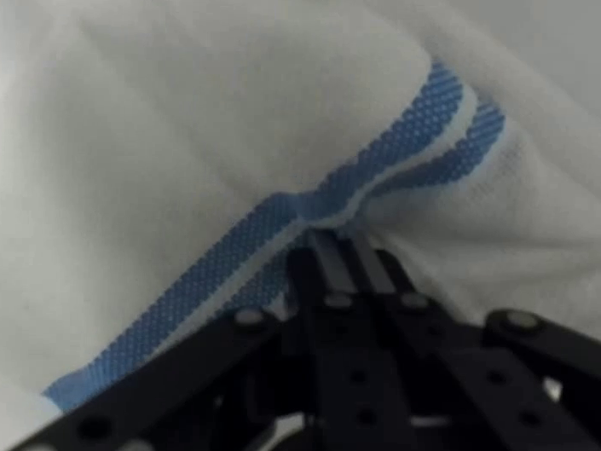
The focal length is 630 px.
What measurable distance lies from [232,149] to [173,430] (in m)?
0.09

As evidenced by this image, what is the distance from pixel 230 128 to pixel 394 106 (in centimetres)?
4.1

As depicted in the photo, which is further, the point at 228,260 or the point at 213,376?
the point at 228,260

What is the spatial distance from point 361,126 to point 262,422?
0.243 feet

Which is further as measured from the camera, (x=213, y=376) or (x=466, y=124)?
(x=466, y=124)

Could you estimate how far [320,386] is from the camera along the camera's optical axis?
99mm

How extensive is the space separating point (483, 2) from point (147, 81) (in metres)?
0.08

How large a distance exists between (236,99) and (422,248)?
6.4cm

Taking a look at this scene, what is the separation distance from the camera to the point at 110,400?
0.09m

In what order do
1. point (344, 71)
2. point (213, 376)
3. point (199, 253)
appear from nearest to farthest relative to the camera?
1. point (213, 376)
2. point (344, 71)
3. point (199, 253)

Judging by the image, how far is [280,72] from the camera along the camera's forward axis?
0.15 metres

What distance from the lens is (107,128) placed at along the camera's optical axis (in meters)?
0.16

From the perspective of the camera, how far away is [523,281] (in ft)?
0.57

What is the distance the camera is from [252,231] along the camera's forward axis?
0.17 meters

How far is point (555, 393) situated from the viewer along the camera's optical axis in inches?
4.81

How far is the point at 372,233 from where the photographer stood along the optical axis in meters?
0.17

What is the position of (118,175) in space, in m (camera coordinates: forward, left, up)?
(0.166, 0.050, 0.014)

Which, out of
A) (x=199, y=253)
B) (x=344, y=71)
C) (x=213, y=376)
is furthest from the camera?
(x=199, y=253)

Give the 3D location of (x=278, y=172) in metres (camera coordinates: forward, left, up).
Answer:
(0.165, 0.006, 0.014)

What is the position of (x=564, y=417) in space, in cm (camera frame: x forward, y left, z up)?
(9.8, -3.8, -2.8)

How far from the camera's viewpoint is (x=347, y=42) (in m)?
0.15

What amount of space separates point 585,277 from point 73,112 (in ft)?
0.47
